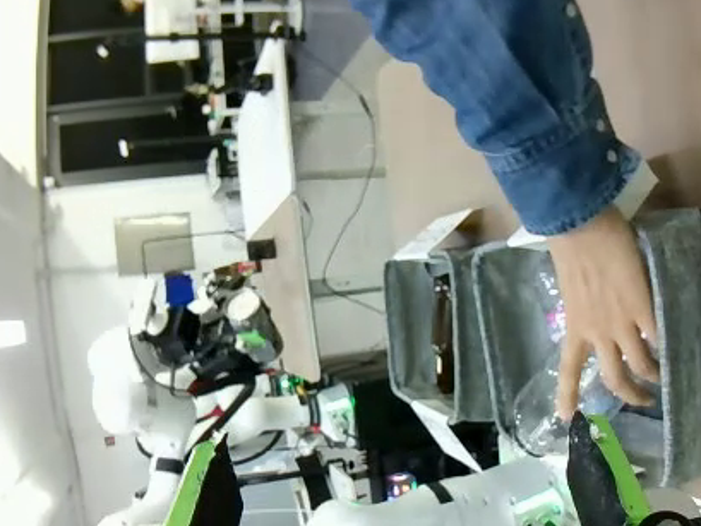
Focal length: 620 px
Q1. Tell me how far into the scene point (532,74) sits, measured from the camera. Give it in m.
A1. 0.362 meters.

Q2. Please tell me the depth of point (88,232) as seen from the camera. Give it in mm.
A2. 4476 millimeters.

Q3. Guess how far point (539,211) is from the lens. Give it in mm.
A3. 411 millimeters.

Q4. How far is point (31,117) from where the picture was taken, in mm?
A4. 4279 millimeters.

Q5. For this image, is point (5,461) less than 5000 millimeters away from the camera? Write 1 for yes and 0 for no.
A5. 1

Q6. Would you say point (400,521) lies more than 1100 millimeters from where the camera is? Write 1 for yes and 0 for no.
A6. 0

